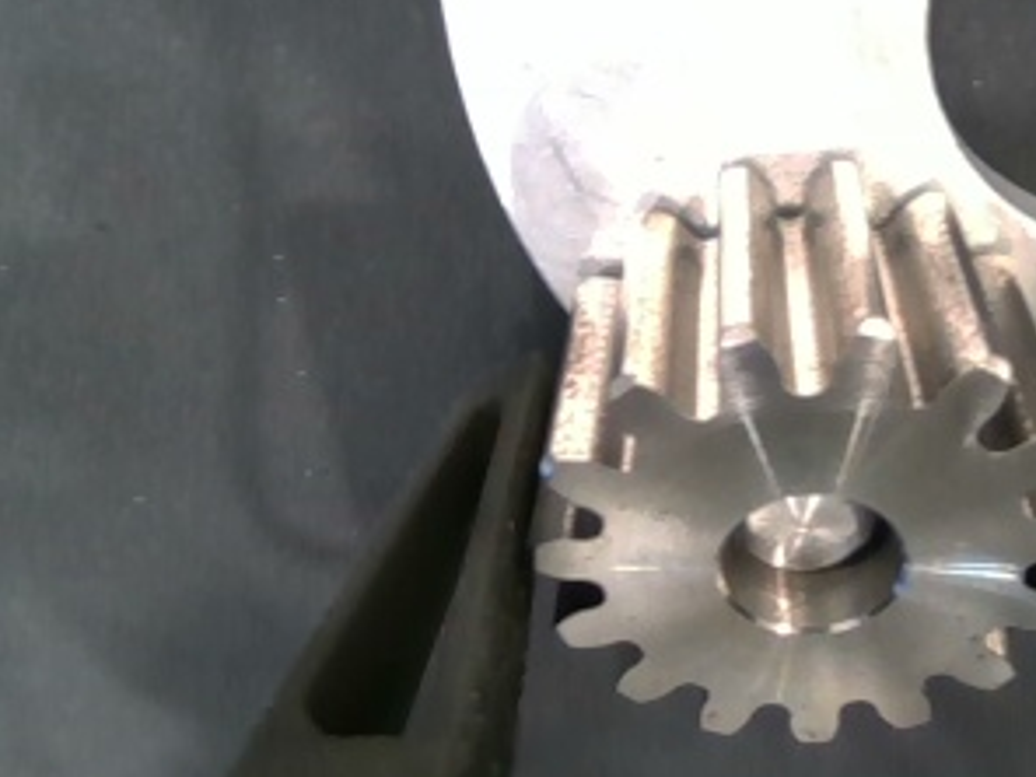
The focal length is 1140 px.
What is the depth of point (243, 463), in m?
0.149
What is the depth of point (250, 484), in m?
0.151
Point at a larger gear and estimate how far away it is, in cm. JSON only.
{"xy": [817, 442], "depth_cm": 9.2}
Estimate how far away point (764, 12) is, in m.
0.103
